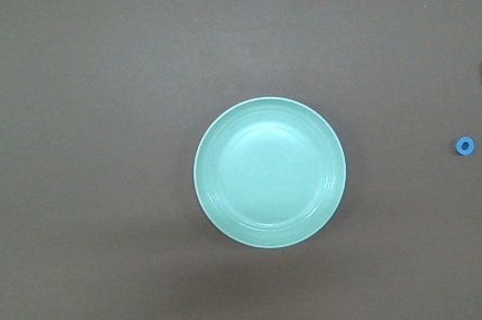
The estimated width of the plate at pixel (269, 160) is 19.7 centimetres.
